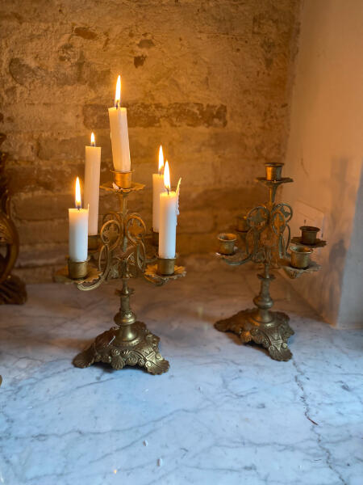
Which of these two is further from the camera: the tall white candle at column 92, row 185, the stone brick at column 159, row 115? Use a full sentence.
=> Of the tall white candle at column 92, row 185 and the stone brick at column 159, row 115, the one farther from the camera is the stone brick.
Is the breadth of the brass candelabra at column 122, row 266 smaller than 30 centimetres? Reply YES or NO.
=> YES
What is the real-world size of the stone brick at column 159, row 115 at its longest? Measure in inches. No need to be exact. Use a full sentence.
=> Judging from the image, the stone brick at column 159, row 115 is about 9 inches long.
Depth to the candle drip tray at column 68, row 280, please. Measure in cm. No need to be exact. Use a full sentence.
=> The distance from the camera to the candle drip tray at column 68, row 280 is 80 centimetres.
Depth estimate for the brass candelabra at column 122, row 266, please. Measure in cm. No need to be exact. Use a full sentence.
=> The estimated depth of the brass candelabra at column 122, row 266 from the camera is 86 centimetres.
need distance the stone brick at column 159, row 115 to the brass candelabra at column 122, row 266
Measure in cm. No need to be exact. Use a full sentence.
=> The stone brick at column 159, row 115 and the brass candelabra at column 122, row 266 are 34 centimetres apart.
